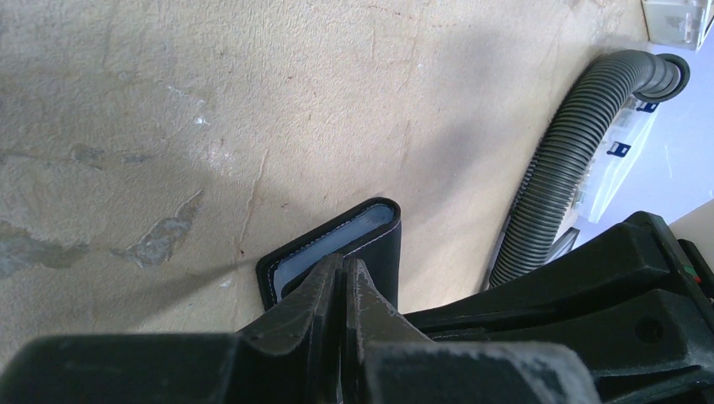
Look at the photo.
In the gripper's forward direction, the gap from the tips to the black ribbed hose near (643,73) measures 11 in.
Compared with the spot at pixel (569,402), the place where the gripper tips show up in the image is higher.
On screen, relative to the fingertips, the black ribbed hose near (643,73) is higher.
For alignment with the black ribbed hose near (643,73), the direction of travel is right.
